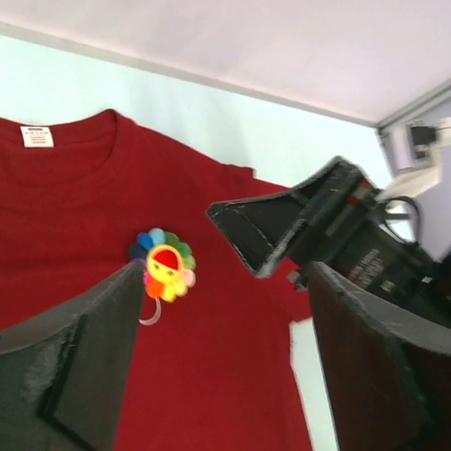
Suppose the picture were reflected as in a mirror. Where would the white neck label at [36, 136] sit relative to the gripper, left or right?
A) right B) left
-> A
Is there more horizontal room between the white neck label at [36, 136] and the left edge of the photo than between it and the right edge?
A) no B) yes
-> A
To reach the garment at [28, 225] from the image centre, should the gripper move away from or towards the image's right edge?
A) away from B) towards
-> A
